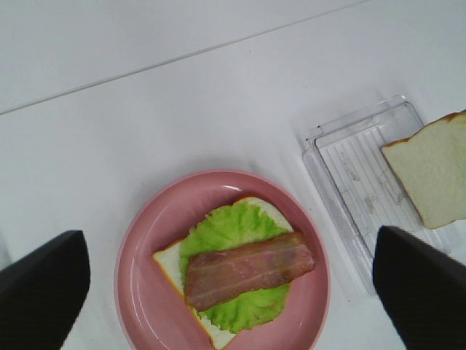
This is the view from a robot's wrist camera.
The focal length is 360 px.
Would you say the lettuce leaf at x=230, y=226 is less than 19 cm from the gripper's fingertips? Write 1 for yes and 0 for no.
0

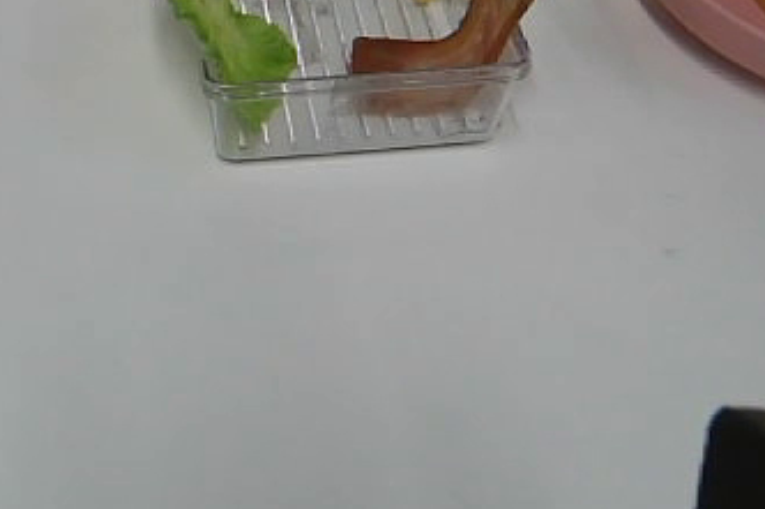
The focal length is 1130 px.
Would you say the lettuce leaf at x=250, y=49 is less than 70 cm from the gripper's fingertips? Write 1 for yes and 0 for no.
1

